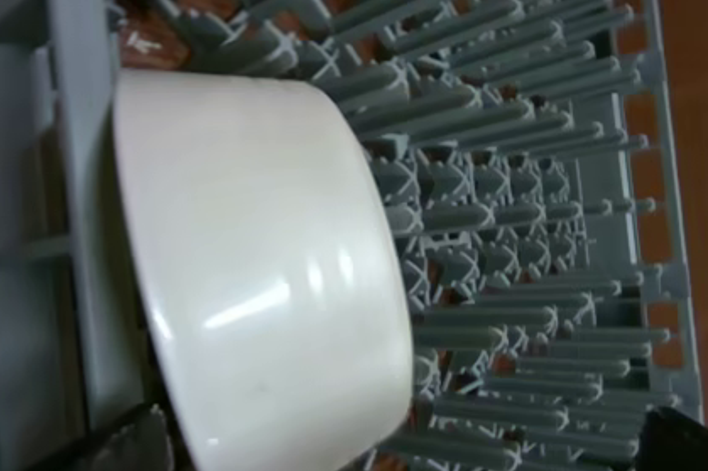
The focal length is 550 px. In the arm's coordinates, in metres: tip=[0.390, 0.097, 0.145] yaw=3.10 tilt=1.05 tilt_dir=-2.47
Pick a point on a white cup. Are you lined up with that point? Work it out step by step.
White cup: pixel (272, 287)
Where the gripper would land if lowered straight down: (309, 421)
Offset right in the picture ≈ -0.011 m
Offset up in the picture ≈ 0.026 m
Picture right, in the arm's axes = (cos(yaw), sin(yaw)) = (cos(3.10), sin(3.10)) = (-0.999, 0.042)
Picture up, in the arm's axes = (-sin(yaw), cos(yaw)) = (-0.042, -0.999)
Move = offset right · picture right + offset up · picture up = -0.011 · (-0.999, 0.042) + 0.026 · (-0.042, -0.999) = (0.010, -0.026) m
Goal = tip + move = (0.390, 0.097) + (0.010, -0.026) = (0.400, 0.071) m
Distance to move = √(0.010² + (-0.026)²) = 0.028 m
Lined up (within 0.02 m)? 0.028 ≥ 0.02, so no
